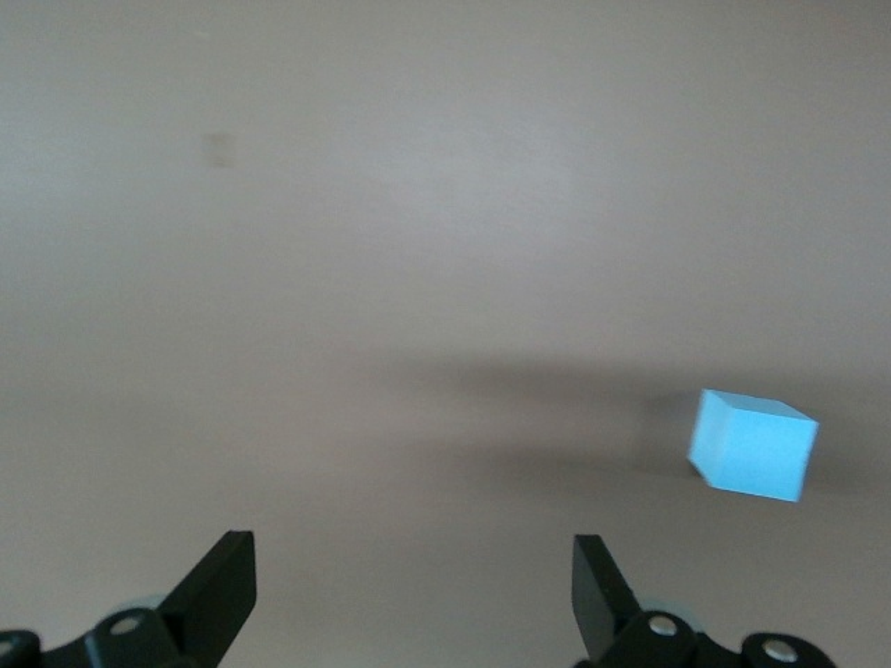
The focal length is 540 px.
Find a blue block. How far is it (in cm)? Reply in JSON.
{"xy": [753, 446], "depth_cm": 36.7}
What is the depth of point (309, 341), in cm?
46.2
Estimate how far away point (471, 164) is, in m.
0.42
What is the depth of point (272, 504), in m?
0.49
